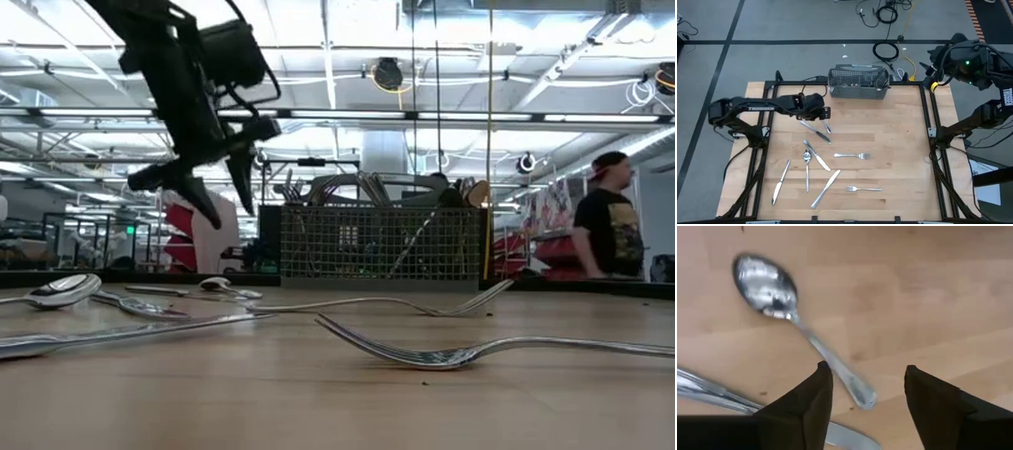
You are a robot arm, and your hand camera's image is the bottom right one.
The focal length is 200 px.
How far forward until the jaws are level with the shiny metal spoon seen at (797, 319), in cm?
7.1 centimetres
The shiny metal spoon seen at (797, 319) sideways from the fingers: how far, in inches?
left 2.1 inches
